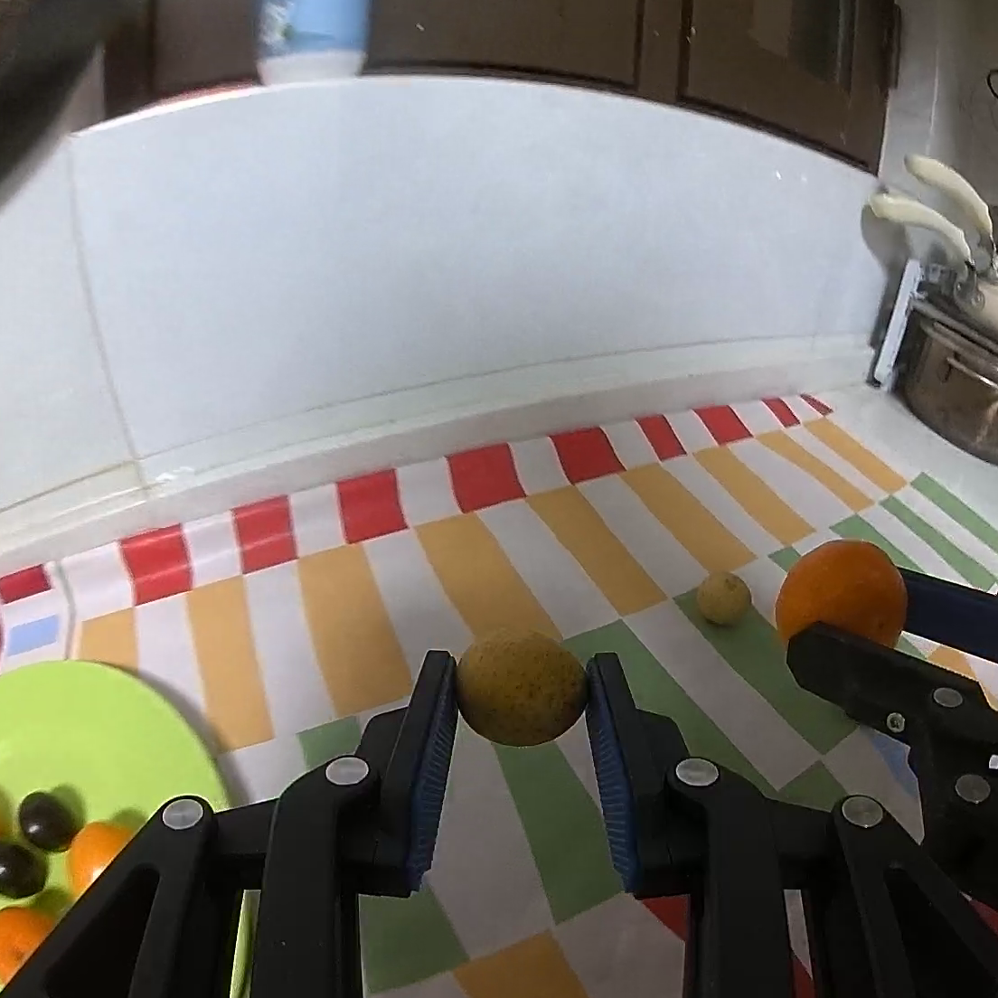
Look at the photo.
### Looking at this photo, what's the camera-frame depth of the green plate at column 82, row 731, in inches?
~7.0in

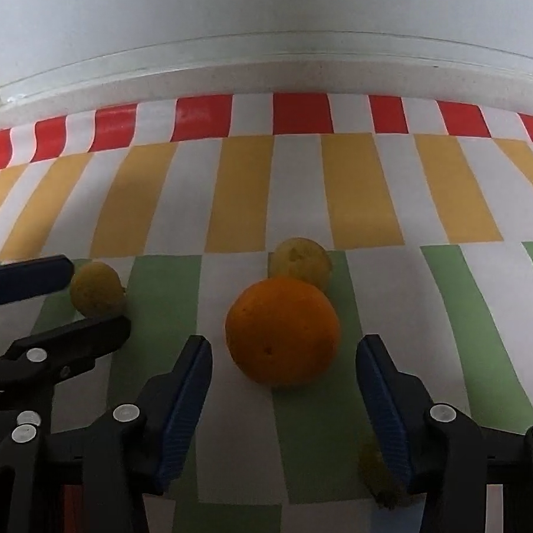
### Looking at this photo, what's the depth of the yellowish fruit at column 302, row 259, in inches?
~5.6in

